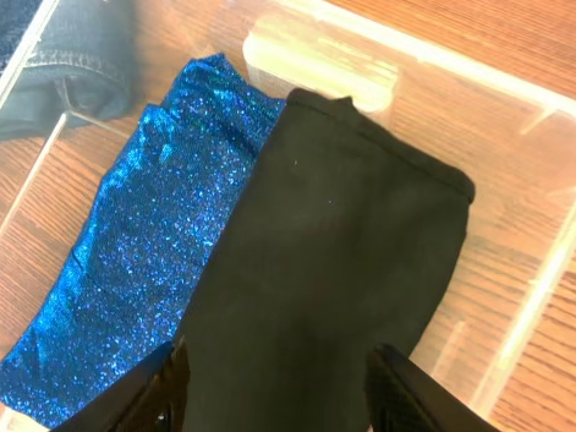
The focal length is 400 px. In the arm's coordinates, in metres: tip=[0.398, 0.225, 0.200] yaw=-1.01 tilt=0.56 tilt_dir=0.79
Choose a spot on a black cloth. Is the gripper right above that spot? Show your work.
Black cloth: pixel (329, 271)
Spot straight below the gripper: (307, 308)
Offset right in the picture ≈ 0.011 m
Offset up in the picture ≈ 0.020 m
Picture right, in the arm's axes = (cos(yaw), sin(yaw)) = (cos(-1.01), sin(-1.01)) = (0.532, -0.847)
Picture up, in the arm's axes = (-sin(yaw), cos(yaw)) = (0.847, 0.532)
Move = offset right * picture right + offset up * picture up = 0.011 * (0.532, -0.847) + 0.020 * (0.847, 0.532) = (0.023, 0.001) m
New position = tip + move = (0.398, 0.225) + (0.023, 0.001) = (0.421, 0.226) m
Length of the move = sqrt(0.023^2 + 0.001^2) = 0.023 m
Lined up (within 0.02 m)? 0.023 >= 0.02, so no
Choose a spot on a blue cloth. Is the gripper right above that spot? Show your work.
Blue cloth: pixel (174, 181)
Spot straight below the gripper: (307, 308)
Offset right in the picture ≈ -0.088 m
Offset up in the picture ≈ 0.076 m
Picture right, in the arm's axes = (cos(yaw), sin(yaw)) = (cos(-1.01), sin(-1.01)) = (0.532, -0.847)
Picture up, in the arm's axes = (-sin(yaw), cos(yaw)) = (0.847, 0.532)
Move = offset right * picture right + offset up * picture up = -0.088 * (0.532, -0.847) + 0.076 * (0.847, 0.532) = (0.018, 0.115) m
New position = tip + move = (0.398, 0.225) + (0.018, 0.115) = (0.416, 0.340) m
Length of the move = sqrt(0.018^2 + 0.115^2) = 0.116 m
Lined up (within 0.02 m)? 0.116 >= 0.02, so no
